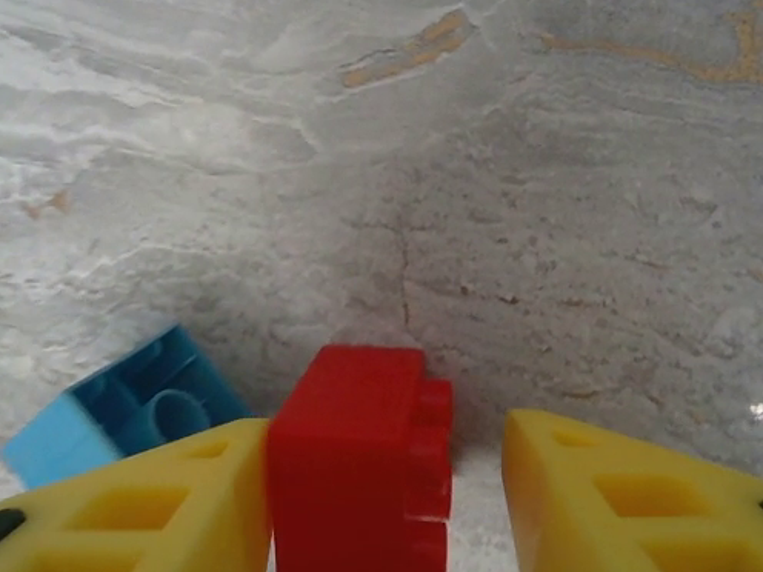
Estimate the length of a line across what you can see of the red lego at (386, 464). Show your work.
Actual span ≈ 2.6 cm
Opposite edges: (266, 464), (451, 464)
Apparent span = 451 - 266 = 185 px
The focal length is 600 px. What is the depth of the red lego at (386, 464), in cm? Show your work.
Depth = focal length * actual span / apparent span = 600 * 2.6 / 185 = 8.4 cm
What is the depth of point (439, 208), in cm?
10.5
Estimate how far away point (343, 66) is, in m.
0.105
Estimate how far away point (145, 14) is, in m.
0.112
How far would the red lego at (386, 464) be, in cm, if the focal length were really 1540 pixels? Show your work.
Depth = focal length * actual span / apparent span = 1540 * 2.6 / 185 = 21.6 cm
